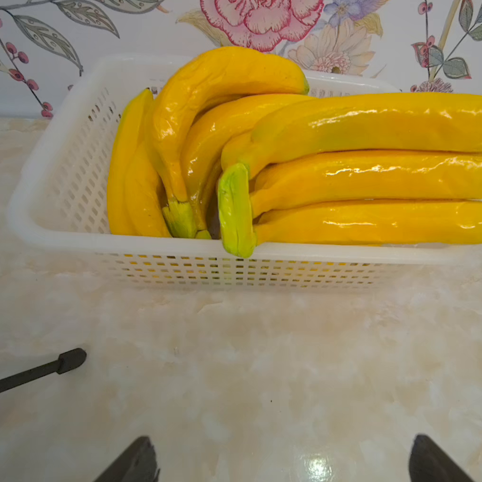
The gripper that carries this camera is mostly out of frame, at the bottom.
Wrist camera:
Sideways adjustment for the basket at (x=69, y=168)? Looks like 0.18 metres left.
What is the up/down distance the TCP must travel in the tool frame to align with the basket at (x=69, y=168)? It's 0.04 metres up.
how far forward along the gripper's axis is the basket at (x=69, y=168) relative to the finger tips Close to 0.21 metres.
